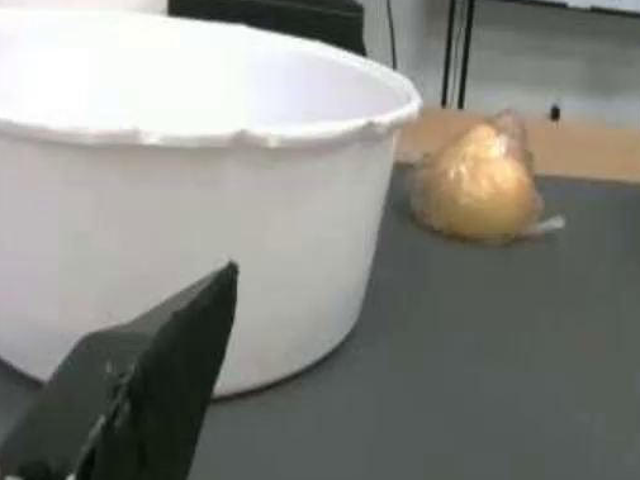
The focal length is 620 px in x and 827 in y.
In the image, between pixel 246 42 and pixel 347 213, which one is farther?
pixel 246 42

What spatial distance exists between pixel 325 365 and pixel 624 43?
3.180 meters

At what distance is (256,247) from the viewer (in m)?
0.271

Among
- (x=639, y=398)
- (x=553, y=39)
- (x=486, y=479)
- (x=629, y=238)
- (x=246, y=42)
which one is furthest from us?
(x=553, y=39)

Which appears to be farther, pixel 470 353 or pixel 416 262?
pixel 416 262

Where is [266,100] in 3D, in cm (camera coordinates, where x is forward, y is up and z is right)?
(41.5, 6.7, -3.2)

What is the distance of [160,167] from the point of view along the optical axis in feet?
0.797

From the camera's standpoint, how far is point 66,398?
0.096 m

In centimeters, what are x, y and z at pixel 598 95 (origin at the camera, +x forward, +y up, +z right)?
(305.7, 57.1, 145.2)

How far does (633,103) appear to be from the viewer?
121.44 inches

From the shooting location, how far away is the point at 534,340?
362 mm

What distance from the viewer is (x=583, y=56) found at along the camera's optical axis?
2.993 m

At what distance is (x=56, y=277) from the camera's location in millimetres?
265

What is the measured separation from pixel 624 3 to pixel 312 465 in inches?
119.50

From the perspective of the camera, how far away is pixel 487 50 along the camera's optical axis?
2950mm

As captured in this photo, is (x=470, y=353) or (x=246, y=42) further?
(x=246, y=42)

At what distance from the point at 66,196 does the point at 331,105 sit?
179 mm

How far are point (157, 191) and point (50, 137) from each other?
3.7cm

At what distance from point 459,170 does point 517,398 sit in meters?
0.154

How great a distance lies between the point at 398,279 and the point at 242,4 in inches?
14.03

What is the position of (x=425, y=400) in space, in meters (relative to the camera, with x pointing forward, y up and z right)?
(0.308, -0.062, 0.055)

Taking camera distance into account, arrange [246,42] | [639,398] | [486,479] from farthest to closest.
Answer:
1. [246,42]
2. [639,398]
3. [486,479]

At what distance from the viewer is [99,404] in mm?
94
